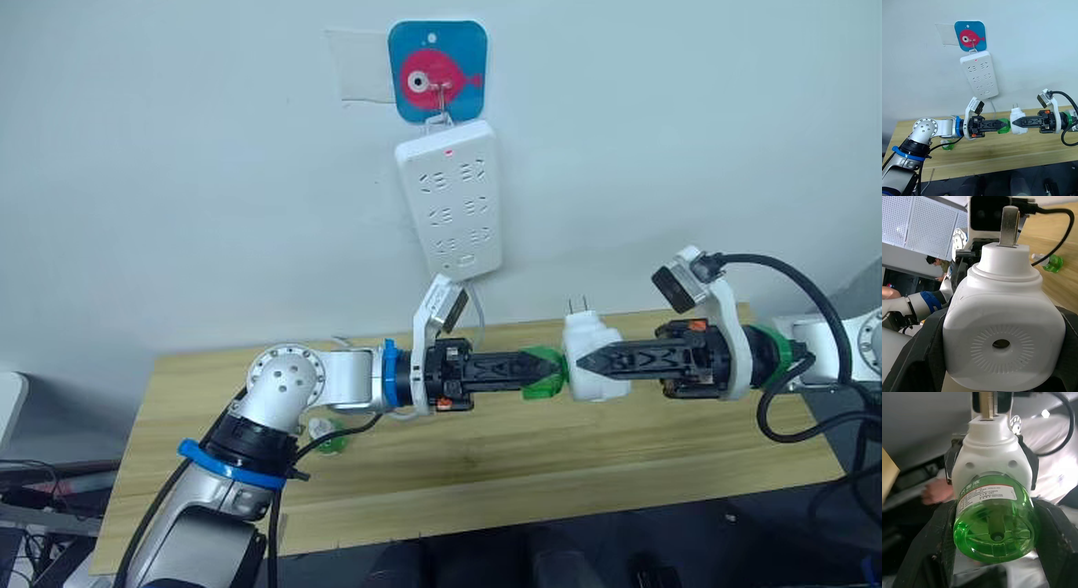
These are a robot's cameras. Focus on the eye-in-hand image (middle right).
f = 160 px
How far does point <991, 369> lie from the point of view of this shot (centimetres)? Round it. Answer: roughly 8 cm
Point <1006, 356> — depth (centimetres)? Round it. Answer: roughly 8 cm
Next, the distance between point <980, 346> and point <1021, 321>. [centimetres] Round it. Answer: roughly 2 cm
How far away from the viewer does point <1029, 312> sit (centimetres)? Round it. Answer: roughly 7 cm
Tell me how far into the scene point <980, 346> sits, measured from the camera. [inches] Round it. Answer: roughly 3 in
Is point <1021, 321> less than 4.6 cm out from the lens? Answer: no
